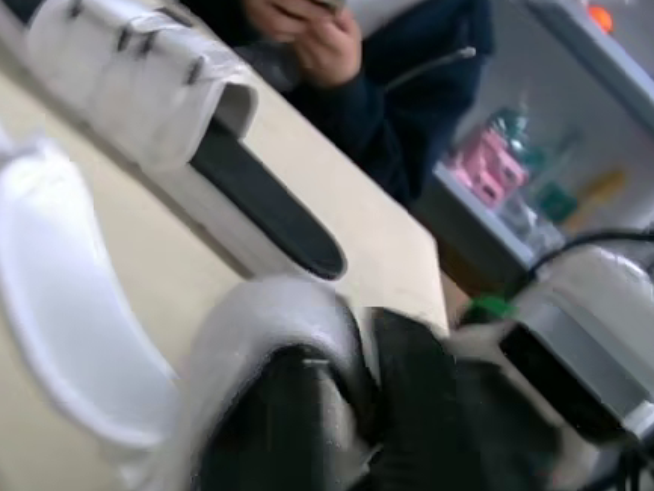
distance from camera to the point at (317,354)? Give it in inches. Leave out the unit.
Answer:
2.8
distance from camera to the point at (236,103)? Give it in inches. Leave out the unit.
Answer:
15.3
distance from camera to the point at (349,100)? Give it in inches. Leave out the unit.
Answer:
32.3
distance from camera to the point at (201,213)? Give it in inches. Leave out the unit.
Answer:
13.2
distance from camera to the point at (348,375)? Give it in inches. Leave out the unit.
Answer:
2.8
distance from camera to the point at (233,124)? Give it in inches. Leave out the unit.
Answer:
15.8
